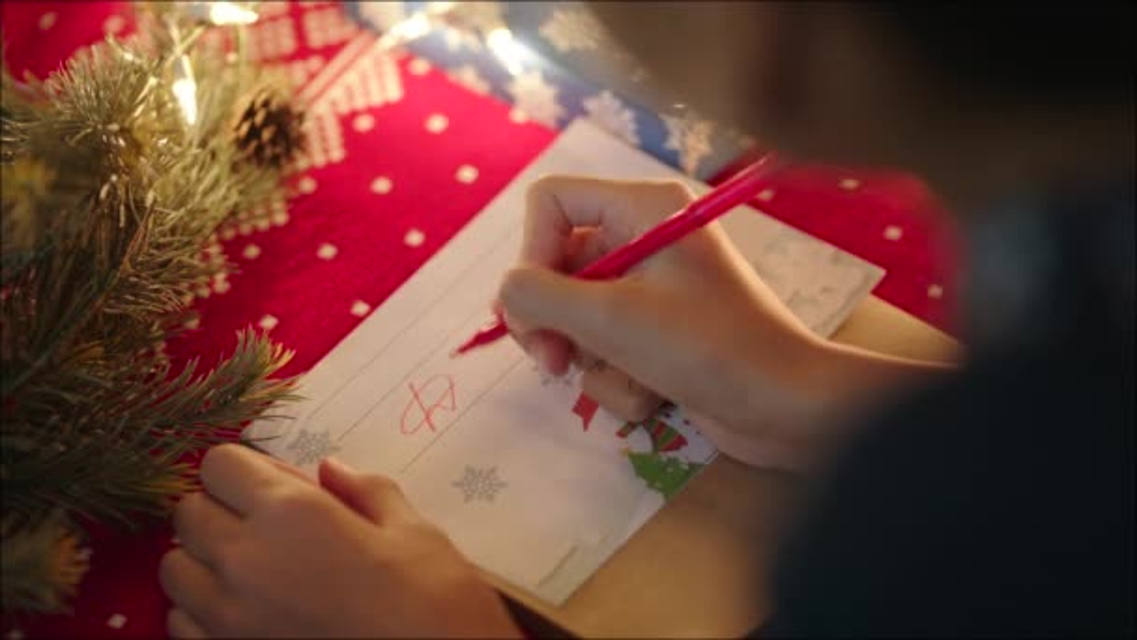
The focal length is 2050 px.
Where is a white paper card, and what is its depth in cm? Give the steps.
Pixel: (515, 414)
Edges: (285, 459), (851, 257)
Span in pixels = sqrt((851 - 285)^2 + (459 - 257)^2) = 601 px
Real span ≈ 19.5 cm
Distance from the camera = focal length * real span / span in pixels = 2050 * 19.5 / 601 = 66.5 cm
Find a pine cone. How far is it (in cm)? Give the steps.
Pixel: (270, 131)
Edges: (268, 90), (273, 167)
Span in pixels = sqrt((273 - 268)^2 + (167 - 90)^2) = 77 px
Real span ≈ 2.8 cm
Distance from the camera = focal length * real span / span in pixels = 2050 * 2.8 / 77 = 74.5 cm
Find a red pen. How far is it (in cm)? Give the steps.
Pixel: (657, 236)
Edges: (451, 356), (773, 165)
Span in pixels = sqrt((773 - 451)^2 + (356 - 165)^2) = 374 px
Real span ≈ 11.6 cm
Distance from the camera = focal length * real span / span in pixels = 2050 * 11.6 / 374 = 63.6 cm
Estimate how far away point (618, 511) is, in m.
0.64
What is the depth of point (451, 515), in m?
0.64
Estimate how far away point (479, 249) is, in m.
0.72
